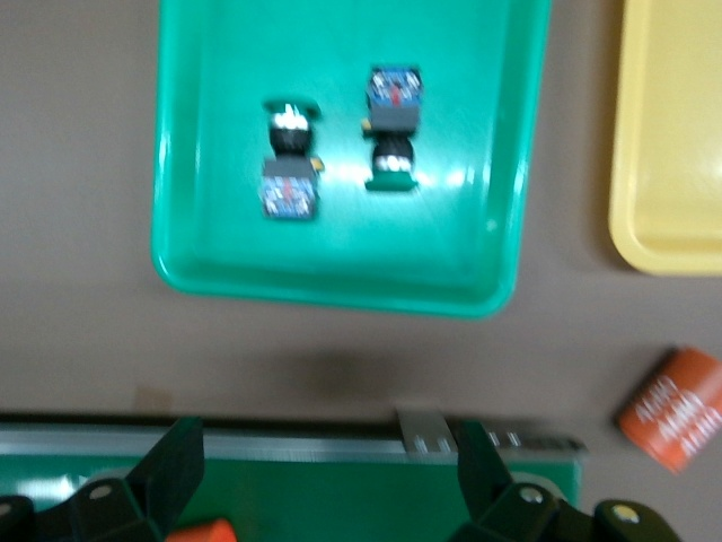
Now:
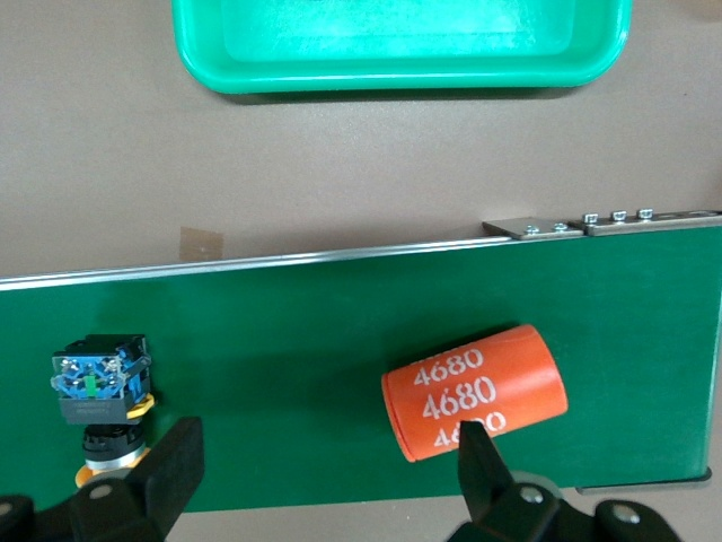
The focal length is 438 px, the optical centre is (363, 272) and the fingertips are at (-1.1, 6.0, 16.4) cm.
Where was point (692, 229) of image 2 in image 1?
[550, 463]
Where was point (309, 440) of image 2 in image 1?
out of view
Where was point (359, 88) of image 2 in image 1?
[301, 300]
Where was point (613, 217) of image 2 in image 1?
[489, 439]
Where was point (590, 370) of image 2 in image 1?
out of view
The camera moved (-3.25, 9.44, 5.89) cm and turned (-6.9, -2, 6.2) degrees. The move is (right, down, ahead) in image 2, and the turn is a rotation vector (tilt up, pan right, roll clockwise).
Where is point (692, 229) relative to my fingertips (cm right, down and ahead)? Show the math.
Match in image 1: (550, 463)
Lens distortion: small
Without the rotation = (550, 463) rotated by (6.9, 2, -6.2) degrees = (577, 384)
Disparity in y = 384 - 229 = 155 px
Pixels from centre = 384 - 272 = 112 px
Depth = (focal length * move down - pixels from centre * move ahead) / disparity = (438 * 9.44 - 112 * 5.89) / 155 = (4134.72 - 659.68) / 155 = 3475.04 / 155 = 22.4 cm
Right of the camera ~ 17.0 cm
Down from the camera ~ -2.2 cm
Offset = (right, down, depth) - fingertips = (17.0, -2.2, 22.4) - (-1.1, 6.0, 16.4) = (18.1, -8.2, 6.0) cm
Between the fingers? no
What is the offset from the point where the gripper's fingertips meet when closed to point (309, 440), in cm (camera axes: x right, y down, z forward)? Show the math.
Match in image 1: out of view, so can't triangulate
Depth by eye ~ 24.8 cm
Right of the camera = (x - centre x) * depth / focal length = (309 - 363) * 24.8 / 438 = -3.1 cm
Down from the camera = (y - centre y) * depth / focal length = (440 - 272) * 24.8 / 438 = 9.5 cm
Offset = (right, down, depth) - fingertips = (-3.1, 9.5, 24.8) - (-1.1, 6.0, 16.4) = (-2.0, 3.5, 8.4) cm
Between the fingers? no
